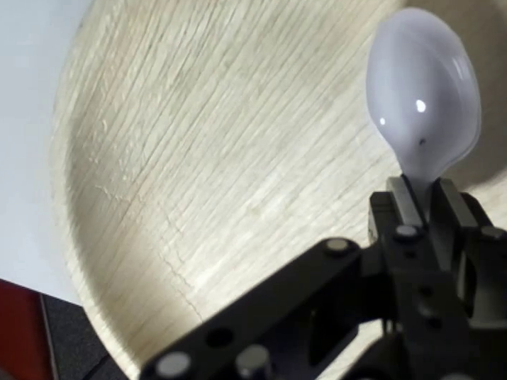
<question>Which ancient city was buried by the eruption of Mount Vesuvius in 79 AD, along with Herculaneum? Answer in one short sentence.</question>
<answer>The city of Pompeii was buried by that eruption.</answer>
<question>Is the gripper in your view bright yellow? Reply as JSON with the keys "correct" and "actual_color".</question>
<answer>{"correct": false, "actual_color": "black"}</answer>
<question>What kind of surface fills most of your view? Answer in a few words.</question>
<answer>A pale, wood-grained plate or shallow dish</answer>
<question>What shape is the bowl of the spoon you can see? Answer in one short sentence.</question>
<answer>The bowl of the spoon is a rounded oval.</answer>
<question>would the white plastic spoon at [423, 84] be more than 2 in across</question>
<answer>No</answer>
